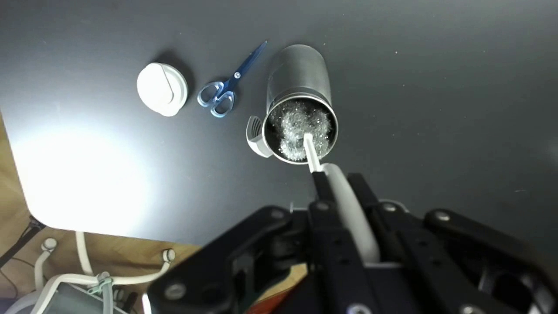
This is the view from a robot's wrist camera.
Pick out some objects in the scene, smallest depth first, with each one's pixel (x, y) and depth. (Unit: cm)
- white plastic lid: [162, 88], 55.9 cm
- blue scissors: [219, 96], 57.4 cm
- white metal stand: [41, 298], 140.9 cm

